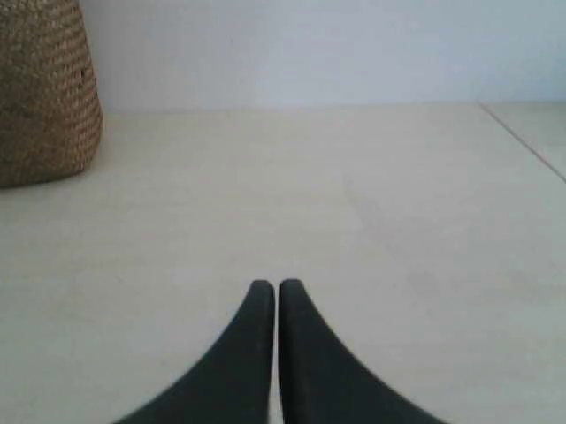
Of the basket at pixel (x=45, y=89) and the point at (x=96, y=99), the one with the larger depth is the point at (x=96, y=99).
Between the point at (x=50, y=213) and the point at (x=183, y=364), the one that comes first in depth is the point at (x=183, y=364).
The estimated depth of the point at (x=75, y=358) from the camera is 30.8 centimetres.
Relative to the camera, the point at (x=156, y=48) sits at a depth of 61.7 centimetres.
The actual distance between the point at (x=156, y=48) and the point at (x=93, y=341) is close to 43.3 centimetres.
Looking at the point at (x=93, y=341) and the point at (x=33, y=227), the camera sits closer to the point at (x=93, y=341).
